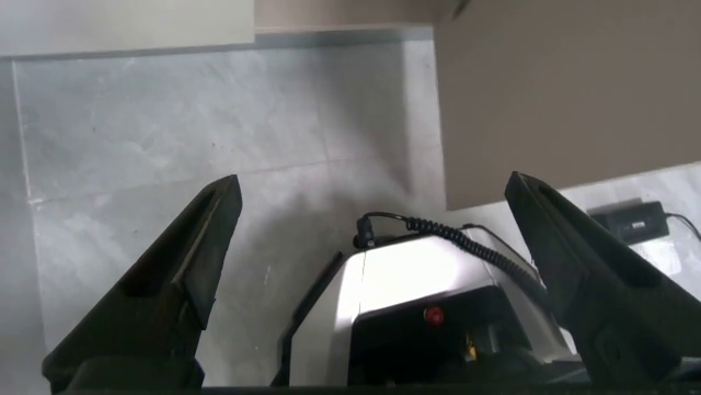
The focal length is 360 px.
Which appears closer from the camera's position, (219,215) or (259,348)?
(219,215)

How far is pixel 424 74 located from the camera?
880 millimetres

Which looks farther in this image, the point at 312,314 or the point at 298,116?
the point at 298,116

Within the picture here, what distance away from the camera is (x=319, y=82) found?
81.3 centimetres

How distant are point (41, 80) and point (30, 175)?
182mm

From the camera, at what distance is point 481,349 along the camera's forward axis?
1.824ft

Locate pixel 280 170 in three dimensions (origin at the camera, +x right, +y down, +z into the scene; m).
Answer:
(-0.144, -0.069, 0.767)

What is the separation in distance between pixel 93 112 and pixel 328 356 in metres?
0.637

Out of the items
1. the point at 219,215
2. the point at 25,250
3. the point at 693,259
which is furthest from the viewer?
the point at 693,259

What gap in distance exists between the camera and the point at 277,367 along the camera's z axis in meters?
0.713

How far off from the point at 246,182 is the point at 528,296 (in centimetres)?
56.1

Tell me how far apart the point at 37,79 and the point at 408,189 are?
77.3 centimetres

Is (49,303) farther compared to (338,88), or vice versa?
(338,88)

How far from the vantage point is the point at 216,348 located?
693 millimetres

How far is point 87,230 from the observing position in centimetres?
66.6

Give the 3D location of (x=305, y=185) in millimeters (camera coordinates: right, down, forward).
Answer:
(-94, -36, 775)

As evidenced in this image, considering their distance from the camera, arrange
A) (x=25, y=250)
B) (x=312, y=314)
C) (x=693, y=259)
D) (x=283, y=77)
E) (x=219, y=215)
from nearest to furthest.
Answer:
1. (x=219, y=215)
2. (x=312, y=314)
3. (x=25, y=250)
4. (x=283, y=77)
5. (x=693, y=259)

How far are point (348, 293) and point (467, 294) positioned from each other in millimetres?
191

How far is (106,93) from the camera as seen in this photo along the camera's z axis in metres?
0.697

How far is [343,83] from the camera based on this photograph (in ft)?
2.714

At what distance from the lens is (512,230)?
0.874m

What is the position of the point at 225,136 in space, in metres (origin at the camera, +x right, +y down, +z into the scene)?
(-0.258, -0.138, 0.747)

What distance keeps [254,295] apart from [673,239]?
3.726 feet
